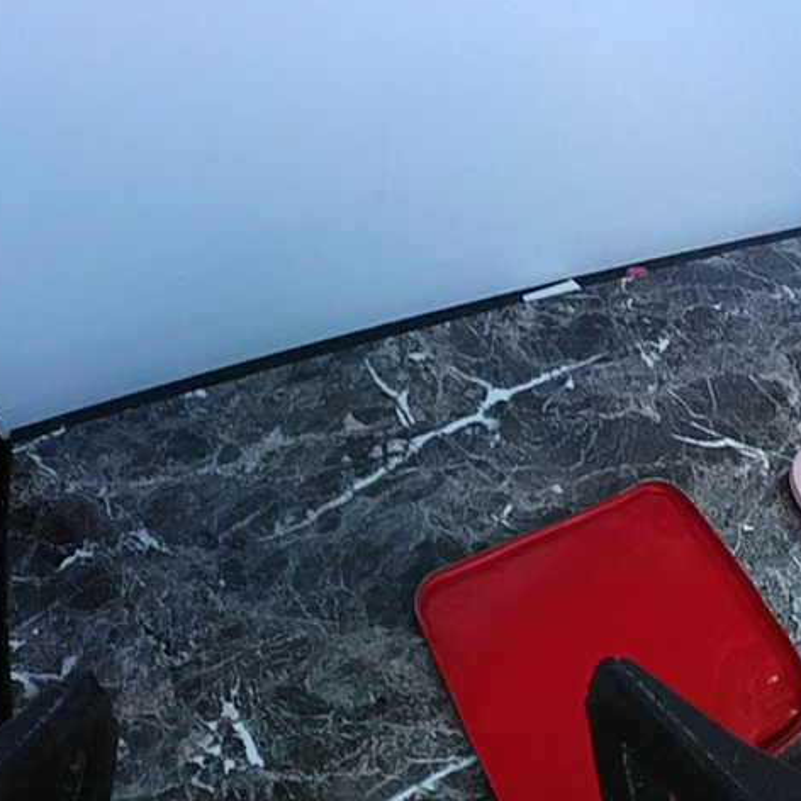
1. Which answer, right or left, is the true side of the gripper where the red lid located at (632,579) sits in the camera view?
right
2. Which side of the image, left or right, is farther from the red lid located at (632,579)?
left
